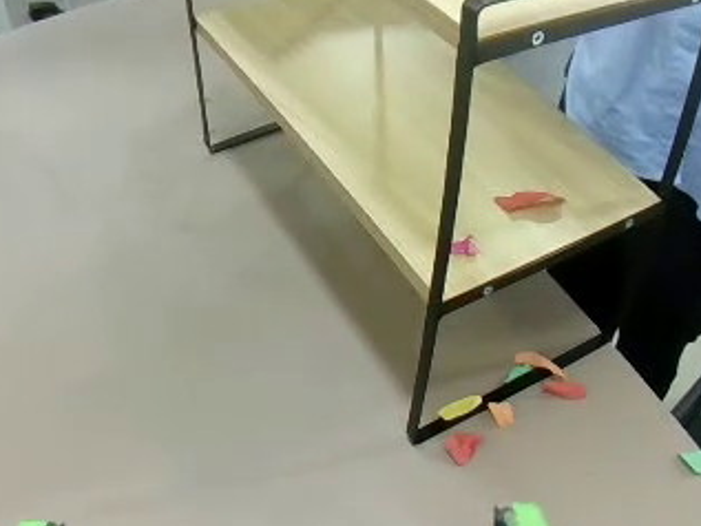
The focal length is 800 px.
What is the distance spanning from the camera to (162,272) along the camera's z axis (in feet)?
2.33

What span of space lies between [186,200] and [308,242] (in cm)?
13.4

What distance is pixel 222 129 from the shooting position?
854 mm

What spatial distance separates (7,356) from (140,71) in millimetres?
432

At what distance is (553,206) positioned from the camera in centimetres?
54.2

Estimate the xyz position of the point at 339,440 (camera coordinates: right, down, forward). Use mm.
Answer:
(-7, 134, 597)

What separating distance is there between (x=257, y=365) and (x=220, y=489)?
11.5 cm

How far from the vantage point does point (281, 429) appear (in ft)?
1.98

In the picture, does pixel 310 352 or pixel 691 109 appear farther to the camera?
pixel 310 352

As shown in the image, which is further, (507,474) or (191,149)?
(191,149)

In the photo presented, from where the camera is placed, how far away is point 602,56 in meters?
0.78

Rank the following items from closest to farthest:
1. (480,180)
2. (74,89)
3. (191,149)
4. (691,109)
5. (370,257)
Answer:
(691,109) < (480,180) < (370,257) < (191,149) < (74,89)

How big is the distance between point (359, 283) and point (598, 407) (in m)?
0.23

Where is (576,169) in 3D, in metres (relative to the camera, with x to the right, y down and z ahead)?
(0.167, -0.069, 0.572)

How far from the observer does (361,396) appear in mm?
627

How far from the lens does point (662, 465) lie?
58.4 cm

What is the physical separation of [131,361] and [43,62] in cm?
50.9

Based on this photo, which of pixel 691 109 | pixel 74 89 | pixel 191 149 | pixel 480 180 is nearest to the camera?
pixel 691 109

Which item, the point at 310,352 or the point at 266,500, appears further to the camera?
the point at 310,352

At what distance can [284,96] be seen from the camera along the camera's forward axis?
2.055 ft

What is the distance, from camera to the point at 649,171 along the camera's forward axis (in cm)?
78.2

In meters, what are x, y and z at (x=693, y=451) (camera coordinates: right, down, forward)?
(0.278, 0.147, 0.591)

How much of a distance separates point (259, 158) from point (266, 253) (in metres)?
0.14
